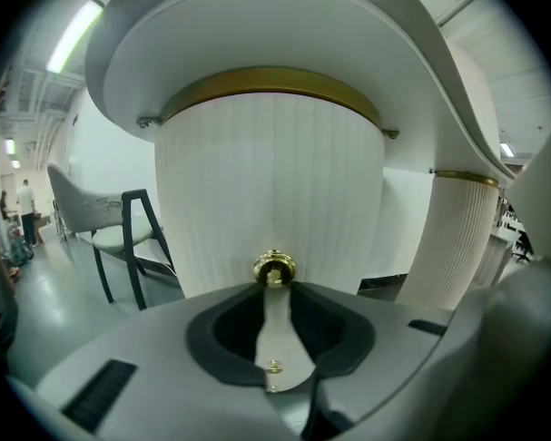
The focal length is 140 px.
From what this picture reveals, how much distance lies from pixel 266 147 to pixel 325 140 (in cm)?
4.7

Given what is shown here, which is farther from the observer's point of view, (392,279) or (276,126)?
(392,279)

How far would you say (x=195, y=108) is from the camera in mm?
83

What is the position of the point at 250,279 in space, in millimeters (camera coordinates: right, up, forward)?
(-22, -53, 118)

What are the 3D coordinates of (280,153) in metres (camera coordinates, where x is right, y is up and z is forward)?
(0.003, 0.050, 0.095)

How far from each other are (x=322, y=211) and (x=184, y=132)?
0.135 m

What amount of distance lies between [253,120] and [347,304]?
13.5cm

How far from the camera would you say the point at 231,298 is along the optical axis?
83 mm

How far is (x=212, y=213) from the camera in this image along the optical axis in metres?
0.107

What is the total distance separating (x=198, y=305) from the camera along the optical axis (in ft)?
0.223

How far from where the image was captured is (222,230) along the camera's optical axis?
11.0 cm

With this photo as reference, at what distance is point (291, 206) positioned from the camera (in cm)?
10.6

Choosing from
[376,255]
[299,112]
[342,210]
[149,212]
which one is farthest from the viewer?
[376,255]

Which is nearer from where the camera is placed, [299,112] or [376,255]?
[299,112]

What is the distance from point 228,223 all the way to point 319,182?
0.264 ft

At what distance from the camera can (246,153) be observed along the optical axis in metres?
0.094

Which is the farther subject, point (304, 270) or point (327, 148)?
point (304, 270)

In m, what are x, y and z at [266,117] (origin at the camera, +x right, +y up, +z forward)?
(-0.007, 0.075, 0.086)

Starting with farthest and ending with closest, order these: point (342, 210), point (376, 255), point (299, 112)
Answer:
1. point (376, 255)
2. point (342, 210)
3. point (299, 112)

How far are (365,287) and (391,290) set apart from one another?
18.5 centimetres

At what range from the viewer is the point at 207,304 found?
0.233 feet

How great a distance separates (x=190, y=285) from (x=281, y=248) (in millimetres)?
116

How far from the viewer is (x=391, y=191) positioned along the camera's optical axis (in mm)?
589
